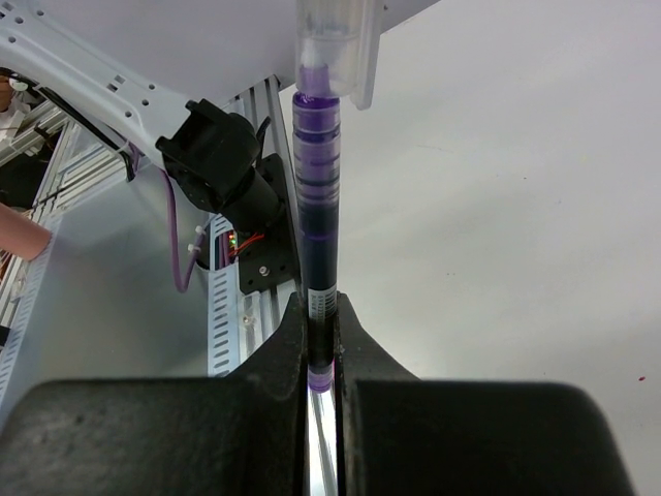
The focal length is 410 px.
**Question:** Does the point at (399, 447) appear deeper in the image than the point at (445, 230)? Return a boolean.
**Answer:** false

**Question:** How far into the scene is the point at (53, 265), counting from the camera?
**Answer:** ~671 mm

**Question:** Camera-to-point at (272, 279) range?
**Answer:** ~420 mm

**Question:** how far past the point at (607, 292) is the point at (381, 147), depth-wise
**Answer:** ~182 mm

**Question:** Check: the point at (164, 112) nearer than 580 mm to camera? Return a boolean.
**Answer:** true

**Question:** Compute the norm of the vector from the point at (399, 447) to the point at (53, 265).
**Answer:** ~792 mm

